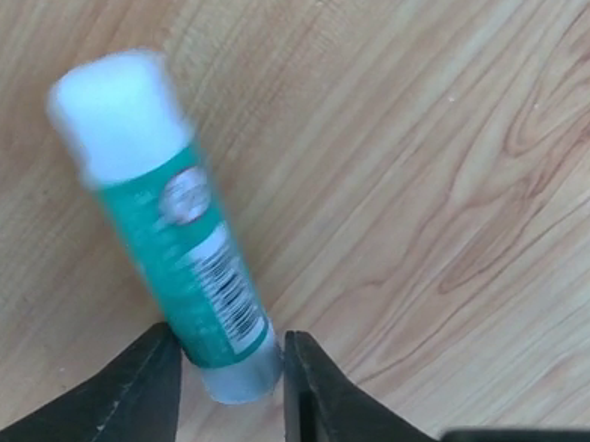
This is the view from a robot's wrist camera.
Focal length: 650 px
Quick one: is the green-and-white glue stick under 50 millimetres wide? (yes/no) yes
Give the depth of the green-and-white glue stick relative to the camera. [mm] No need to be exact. approx. 106 millimetres
